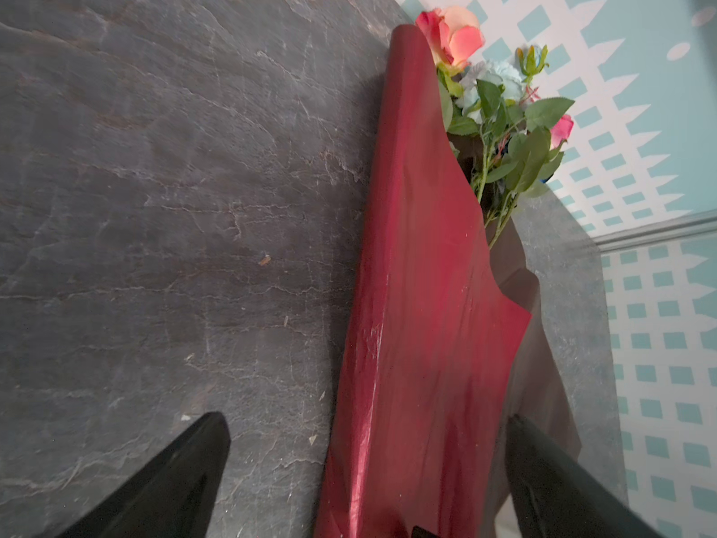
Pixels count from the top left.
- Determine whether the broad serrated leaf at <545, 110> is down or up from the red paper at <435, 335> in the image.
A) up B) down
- A
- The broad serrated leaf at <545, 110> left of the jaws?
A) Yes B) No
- B
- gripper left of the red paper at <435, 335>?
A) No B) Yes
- B
